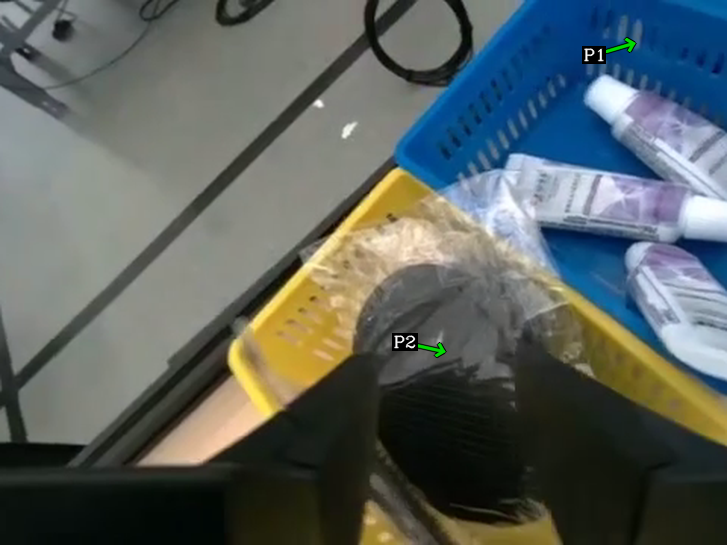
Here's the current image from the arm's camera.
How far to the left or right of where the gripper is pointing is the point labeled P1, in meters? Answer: 0.087 m right
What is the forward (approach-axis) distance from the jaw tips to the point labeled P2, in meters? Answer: Approximately 0.015 m
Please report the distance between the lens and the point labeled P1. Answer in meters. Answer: Approximately 0.202 m
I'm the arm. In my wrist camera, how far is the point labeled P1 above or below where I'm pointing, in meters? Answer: 0.078 m up
